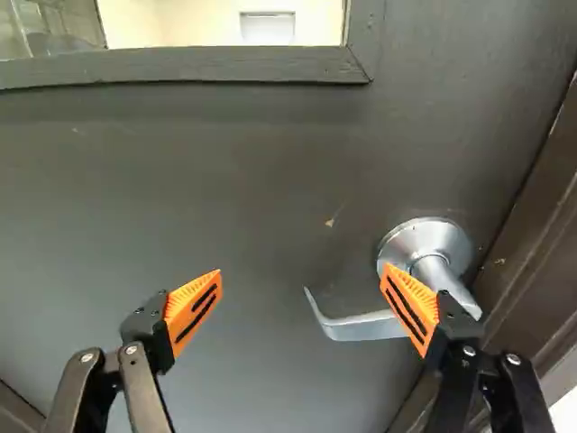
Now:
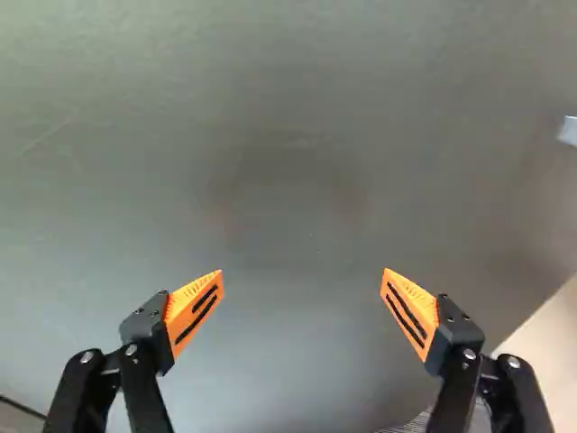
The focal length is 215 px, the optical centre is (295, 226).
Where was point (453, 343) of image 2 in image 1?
on the gripper
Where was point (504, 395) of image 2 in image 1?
on the gripper
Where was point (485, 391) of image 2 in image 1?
on the gripper
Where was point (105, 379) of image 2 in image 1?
on the gripper
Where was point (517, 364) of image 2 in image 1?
on the gripper
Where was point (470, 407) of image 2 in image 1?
on the gripper
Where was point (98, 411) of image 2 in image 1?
on the gripper
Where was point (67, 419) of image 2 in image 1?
on the gripper
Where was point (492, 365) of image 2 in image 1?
on the gripper
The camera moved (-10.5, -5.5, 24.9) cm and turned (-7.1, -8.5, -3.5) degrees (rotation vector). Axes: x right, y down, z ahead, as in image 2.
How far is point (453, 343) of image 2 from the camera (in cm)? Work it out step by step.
Match in image 1: it moves with the camera, so can't triangulate
Estimated depth ≈ 10.8 cm
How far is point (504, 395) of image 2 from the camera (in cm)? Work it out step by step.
Match in image 1: it moves with the camera, so can't triangulate
Estimated depth ≈ 9.6 cm
